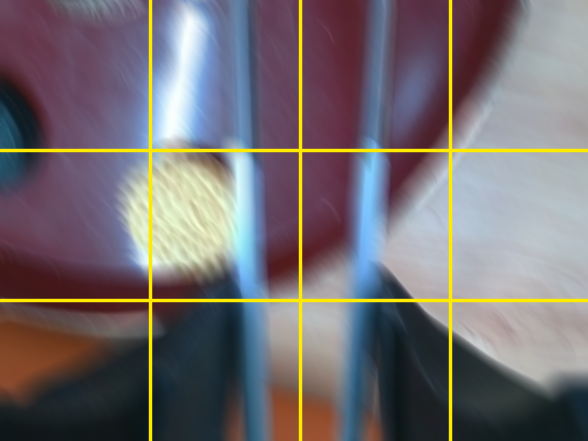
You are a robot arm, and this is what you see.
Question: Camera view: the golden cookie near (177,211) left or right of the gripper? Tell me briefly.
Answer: I'm going with left.

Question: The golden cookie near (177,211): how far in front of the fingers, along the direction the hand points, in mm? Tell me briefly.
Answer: 57mm more.

